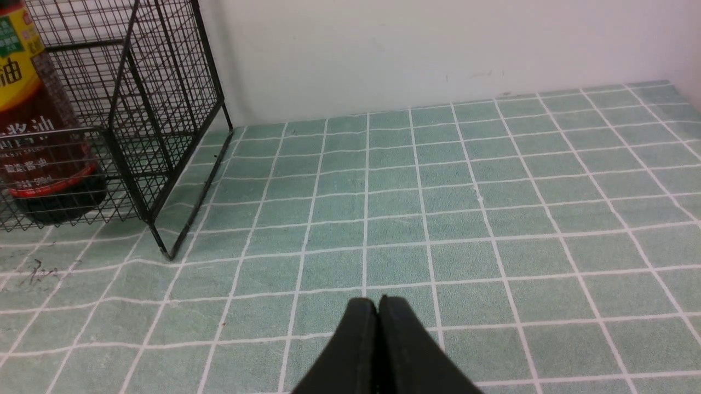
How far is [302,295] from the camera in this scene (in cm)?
35.4

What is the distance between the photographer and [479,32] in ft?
1.747

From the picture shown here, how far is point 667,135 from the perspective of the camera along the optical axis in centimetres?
46.6

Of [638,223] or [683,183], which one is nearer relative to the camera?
[638,223]

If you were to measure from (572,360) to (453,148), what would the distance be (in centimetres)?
25.8

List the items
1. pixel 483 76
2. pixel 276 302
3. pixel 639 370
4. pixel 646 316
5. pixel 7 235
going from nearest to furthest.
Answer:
pixel 639 370, pixel 646 316, pixel 276 302, pixel 7 235, pixel 483 76

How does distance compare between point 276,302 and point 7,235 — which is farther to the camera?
point 7,235

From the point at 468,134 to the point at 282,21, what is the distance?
0.229 metres

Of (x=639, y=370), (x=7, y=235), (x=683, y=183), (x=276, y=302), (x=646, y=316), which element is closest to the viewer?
(x=639, y=370)

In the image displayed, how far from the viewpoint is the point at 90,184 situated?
1.292 ft

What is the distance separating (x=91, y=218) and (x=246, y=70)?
229 mm

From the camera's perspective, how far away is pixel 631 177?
0.420 meters

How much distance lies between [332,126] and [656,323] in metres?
0.382

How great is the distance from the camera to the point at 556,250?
35.9cm

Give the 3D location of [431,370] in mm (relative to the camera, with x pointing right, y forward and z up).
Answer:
(12, 82, -27)

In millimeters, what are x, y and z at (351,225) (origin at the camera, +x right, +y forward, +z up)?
(-8, 413, -16)

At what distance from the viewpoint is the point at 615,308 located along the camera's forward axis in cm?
31.0

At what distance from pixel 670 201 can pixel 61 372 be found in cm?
45.3

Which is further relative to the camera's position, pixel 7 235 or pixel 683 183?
pixel 7 235

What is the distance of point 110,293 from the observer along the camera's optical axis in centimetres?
38.2

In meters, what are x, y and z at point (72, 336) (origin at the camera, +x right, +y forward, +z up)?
(-0.201, 0.349, -0.091)

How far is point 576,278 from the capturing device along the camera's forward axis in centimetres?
33.4

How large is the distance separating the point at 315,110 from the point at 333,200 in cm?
18.2
